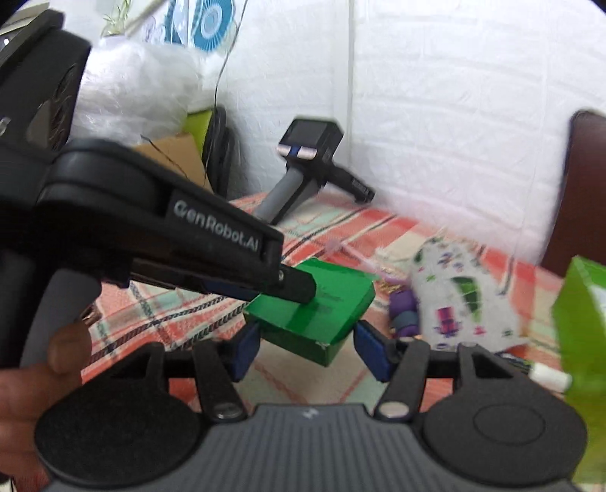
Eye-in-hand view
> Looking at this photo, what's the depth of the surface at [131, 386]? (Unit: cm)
5.7
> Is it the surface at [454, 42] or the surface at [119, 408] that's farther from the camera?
surface at [454, 42]
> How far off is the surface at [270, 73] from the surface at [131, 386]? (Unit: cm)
62.3
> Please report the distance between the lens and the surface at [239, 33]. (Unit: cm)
50.2
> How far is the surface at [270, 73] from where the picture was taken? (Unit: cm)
50.2
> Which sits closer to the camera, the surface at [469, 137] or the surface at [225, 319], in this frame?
surface at [225, 319]
